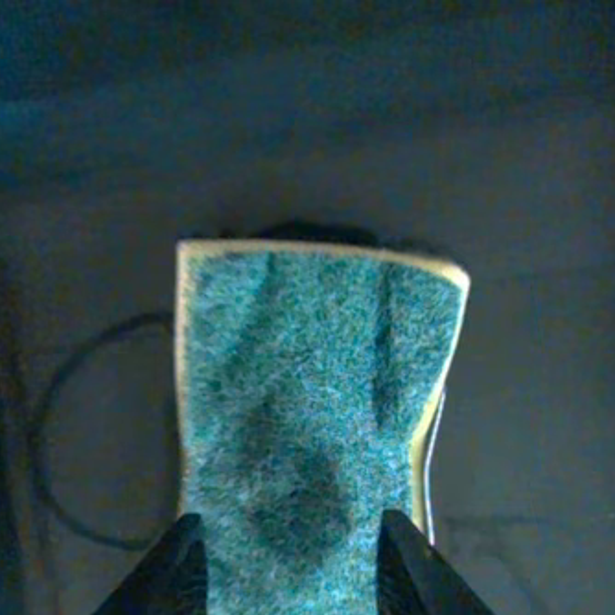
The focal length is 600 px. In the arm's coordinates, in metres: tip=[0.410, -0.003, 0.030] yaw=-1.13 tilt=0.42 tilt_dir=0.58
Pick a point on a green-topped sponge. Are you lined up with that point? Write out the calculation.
Green-topped sponge: at (313, 385)
Where the gripper would land: (296, 512)
Error right in the image ≈ 0.003 m
Error up in the image ≈ 0.024 m
Image right, in the arm's axes = (cos(yaw), sin(yaw)) = (cos(-1.13), sin(-1.13)) = (0.427, -0.904)
Image up, in the arm's axes = (-sin(yaw), cos(yaw)) = (0.904, 0.427)
Move = error right * image right + error up * image up = 0.003 * (0.427, -0.904) + 0.024 * (0.904, 0.427) = (0.023, 0.008) m
Goal = tip + move = (0.410, -0.003) + (0.023, 0.008) = (0.433, 0.005) m
Distance to move = sqrt(0.023^2 + 0.008^2) = 0.024 m
Lined up (within 0.02 m)? 0.024 >= 0.02, so no
